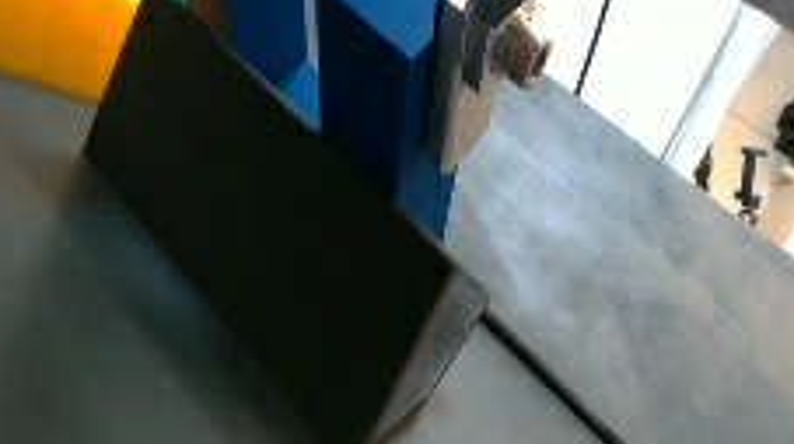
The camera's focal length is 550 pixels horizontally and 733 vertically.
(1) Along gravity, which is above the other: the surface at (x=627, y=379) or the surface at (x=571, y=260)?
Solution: surface at (x=571, y=260)
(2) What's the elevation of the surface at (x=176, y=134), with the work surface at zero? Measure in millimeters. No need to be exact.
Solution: 24
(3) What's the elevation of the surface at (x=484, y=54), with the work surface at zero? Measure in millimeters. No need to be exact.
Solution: 80
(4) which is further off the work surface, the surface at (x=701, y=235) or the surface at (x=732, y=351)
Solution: surface at (x=701, y=235)
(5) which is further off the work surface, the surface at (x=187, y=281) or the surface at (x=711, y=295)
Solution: surface at (x=711, y=295)
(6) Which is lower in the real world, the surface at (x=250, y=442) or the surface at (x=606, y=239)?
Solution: surface at (x=250, y=442)
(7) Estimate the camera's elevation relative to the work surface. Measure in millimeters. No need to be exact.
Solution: 67
